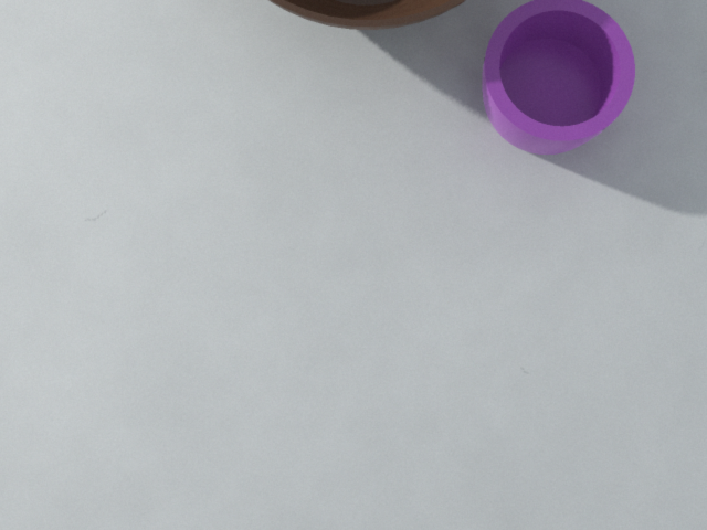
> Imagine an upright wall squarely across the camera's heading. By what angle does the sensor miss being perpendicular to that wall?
approx. 9°
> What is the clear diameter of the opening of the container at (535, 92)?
approx. 1.4 inches
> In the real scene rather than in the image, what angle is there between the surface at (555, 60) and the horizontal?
approx. 0°
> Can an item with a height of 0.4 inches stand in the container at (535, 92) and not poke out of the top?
yes
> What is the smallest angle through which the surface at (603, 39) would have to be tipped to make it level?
approx. 86°
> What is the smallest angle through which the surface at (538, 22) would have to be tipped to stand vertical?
approx. 4°
